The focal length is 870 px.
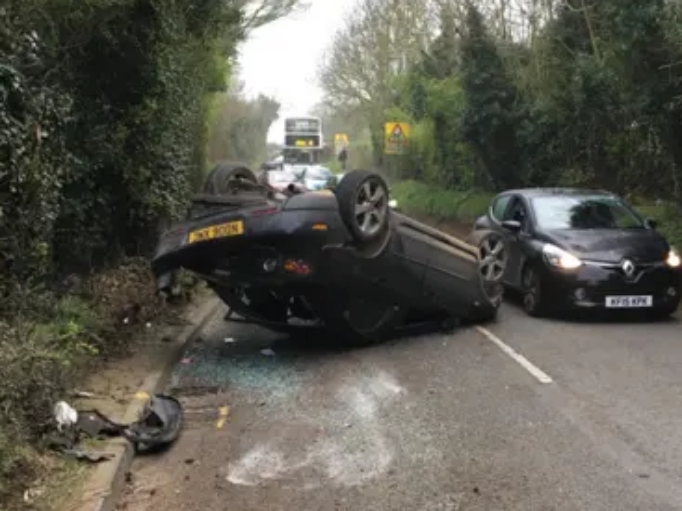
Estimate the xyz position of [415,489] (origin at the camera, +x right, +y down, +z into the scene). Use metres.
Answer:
(0.45, 1.42, 5.28)

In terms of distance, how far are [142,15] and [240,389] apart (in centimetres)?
436

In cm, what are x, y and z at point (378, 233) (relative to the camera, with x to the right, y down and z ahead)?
(38, -22, 868)

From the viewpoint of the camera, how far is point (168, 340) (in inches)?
399

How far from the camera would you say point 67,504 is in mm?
4995

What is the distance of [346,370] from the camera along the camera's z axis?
8607mm

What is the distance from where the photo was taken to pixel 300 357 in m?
9.32

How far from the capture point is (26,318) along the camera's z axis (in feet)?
21.7

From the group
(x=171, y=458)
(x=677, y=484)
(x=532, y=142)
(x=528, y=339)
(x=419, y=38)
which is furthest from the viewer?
(x=419, y=38)

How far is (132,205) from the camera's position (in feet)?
36.6

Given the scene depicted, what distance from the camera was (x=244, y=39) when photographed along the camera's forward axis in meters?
25.9

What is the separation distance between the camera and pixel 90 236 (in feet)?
31.9

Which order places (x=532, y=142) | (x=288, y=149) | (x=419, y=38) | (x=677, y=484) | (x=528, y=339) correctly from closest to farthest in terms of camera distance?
(x=677, y=484) → (x=528, y=339) → (x=532, y=142) → (x=419, y=38) → (x=288, y=149)

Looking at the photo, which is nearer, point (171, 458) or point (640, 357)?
point (171, 458)

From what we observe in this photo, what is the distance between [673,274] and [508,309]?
2349 mm

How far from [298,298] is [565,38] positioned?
13405 millimetres

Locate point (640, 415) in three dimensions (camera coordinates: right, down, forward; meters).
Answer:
(2.33, 1.25, 6.63)

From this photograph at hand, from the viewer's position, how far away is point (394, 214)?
9341 millimetres

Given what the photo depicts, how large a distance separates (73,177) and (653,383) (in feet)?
19.3

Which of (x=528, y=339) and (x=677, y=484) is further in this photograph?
(x=528, y=339)

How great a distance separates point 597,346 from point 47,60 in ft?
20.4

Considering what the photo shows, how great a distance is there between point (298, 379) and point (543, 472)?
3336 mm

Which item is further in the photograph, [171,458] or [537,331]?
[537,331]
